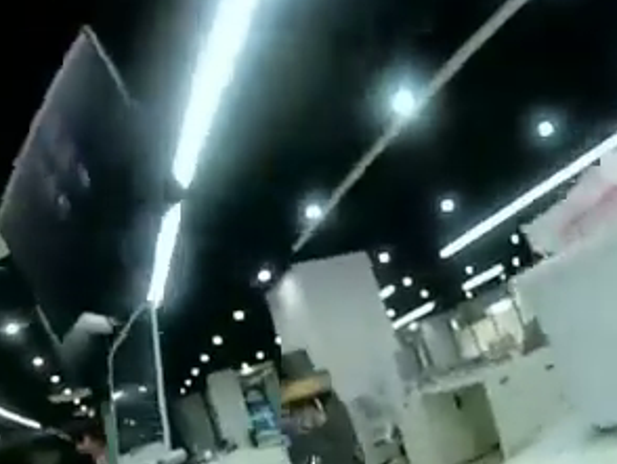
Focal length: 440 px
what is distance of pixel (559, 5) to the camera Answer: 267.8 centimeters
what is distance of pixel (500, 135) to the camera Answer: 422.3 centimeters
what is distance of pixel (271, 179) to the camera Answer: 400.0 centimeters
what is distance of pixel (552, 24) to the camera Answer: 286.6 centimeters
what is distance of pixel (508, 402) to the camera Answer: 260.4 centimeters
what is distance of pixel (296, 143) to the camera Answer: 366.0 centimeters
